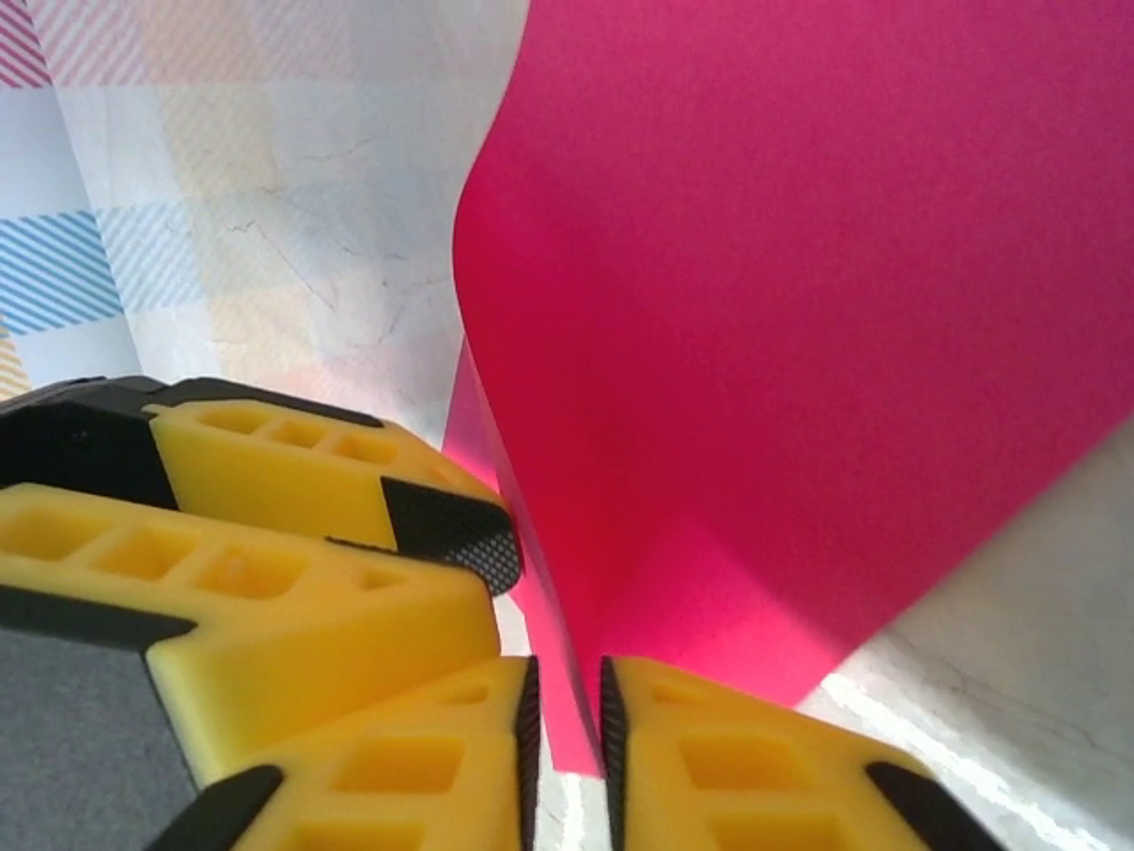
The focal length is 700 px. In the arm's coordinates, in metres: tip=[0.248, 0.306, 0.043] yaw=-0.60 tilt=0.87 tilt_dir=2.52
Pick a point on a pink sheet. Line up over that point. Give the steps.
Pink sheet: at (798, 256)
Where the gripper would land: (719, 591)
Error right in the image ≈ 0.006 m
Error up in the image ≈ 0.054 m
Image right, in the arm's axes = (cos(yaw), sin(yaw)) = (cos(-0.60), sin(-0.60)) = (0.825, -0.565)
Image up, in the arm's axes = (-sin(yaw), cos(yaw)) = (0.565, 0.825)
Move = error right × image right + error up × image up = 0.006 × (0.825, -0.565) + 0.054 × (0.565, 0.825) = (0.035, 0.041) m
Goal = tip + move = (0.248, 0.306) + (0.035, 0.041) = (0.283, 0.347) m
Length of the move = √(0.035² + 0.041²) = 0.054 m
Already lined up (within 0.02 m)? 0.054 ≥ 0.02, so no
